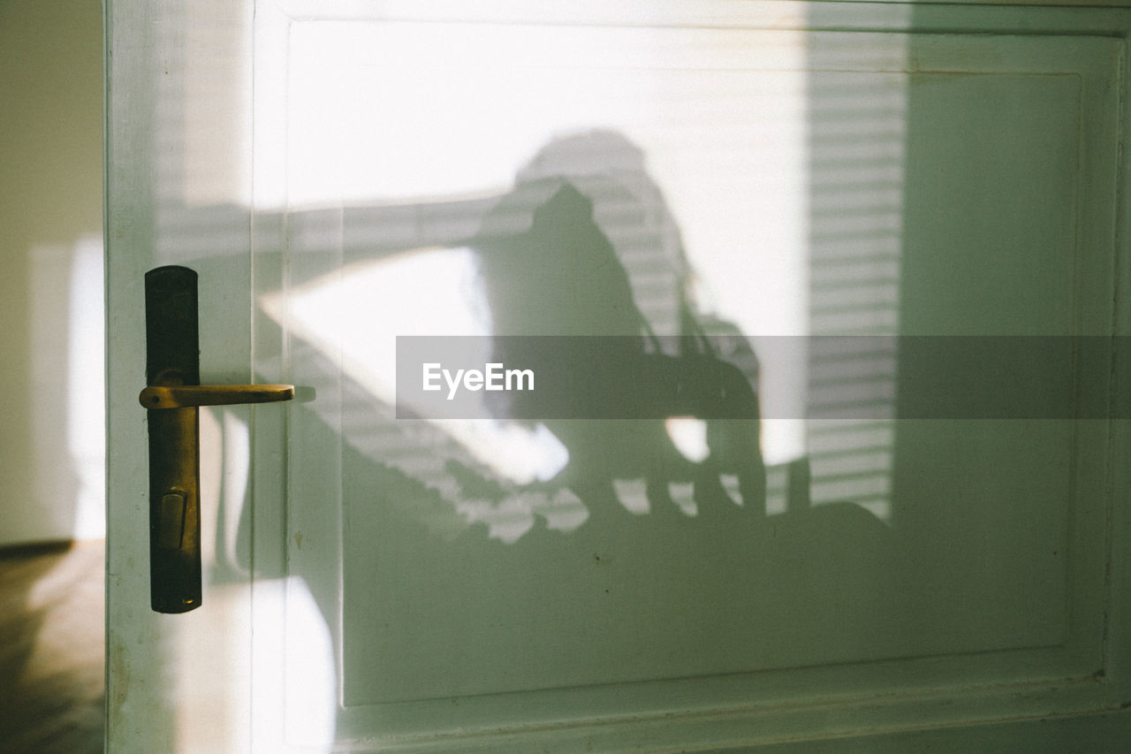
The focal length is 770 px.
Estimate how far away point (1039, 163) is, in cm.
63.0
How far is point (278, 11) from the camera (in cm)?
54.5
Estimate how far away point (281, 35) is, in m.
0.546
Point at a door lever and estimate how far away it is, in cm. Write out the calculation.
Pixel: (178, 432)
Edge pixels: (178, 609), (182, 270)
Apparent size = √((182 − 178)² + (609 − 270)²) = 339 px
Actual size ≈ 23.5 cm
Depth = focal length × actual size ÷ apparent size = 770 × 23.5 ÷ 339 = 53.4 cm
